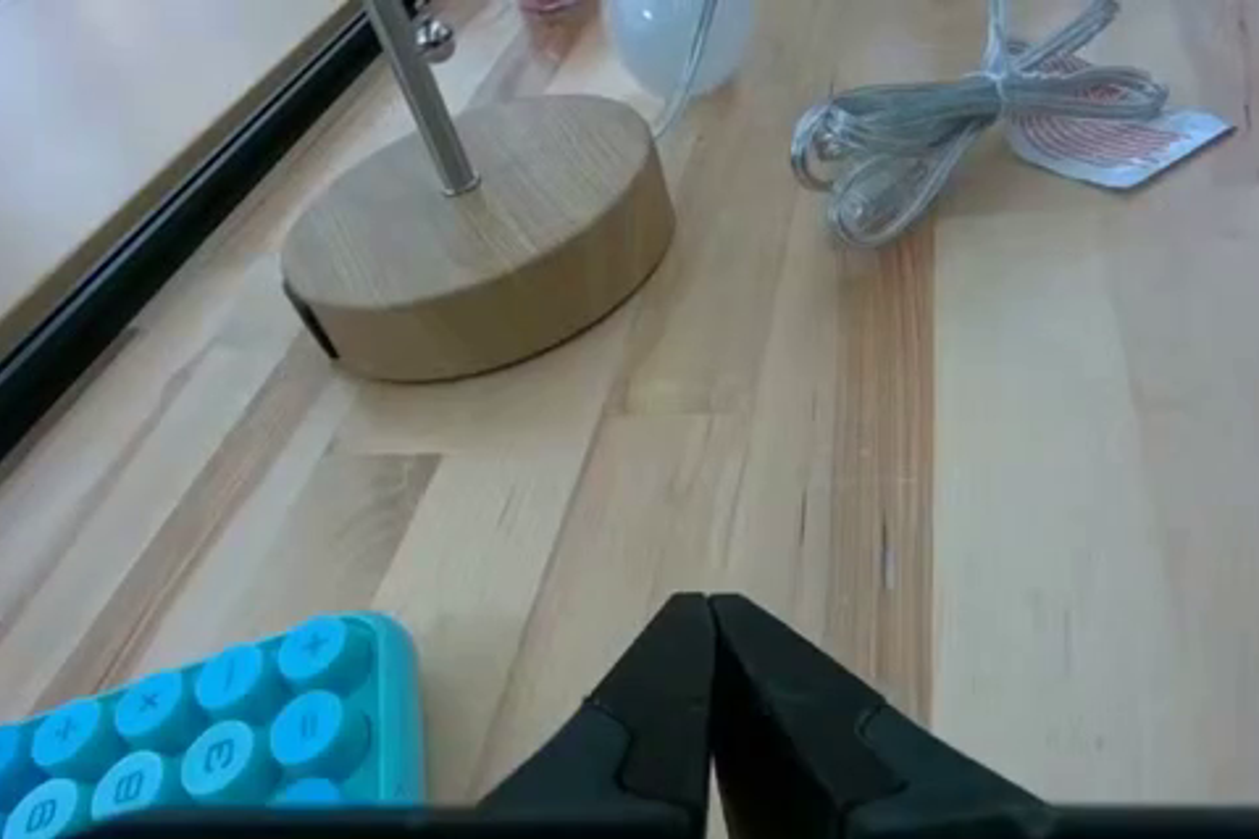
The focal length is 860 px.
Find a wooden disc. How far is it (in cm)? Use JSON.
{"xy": [445, 285], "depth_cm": 25.3}
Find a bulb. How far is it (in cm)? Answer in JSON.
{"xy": [642, 48], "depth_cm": 36.4}
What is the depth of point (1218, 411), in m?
0.193
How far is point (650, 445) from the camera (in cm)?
23.2
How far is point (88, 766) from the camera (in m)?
0.176
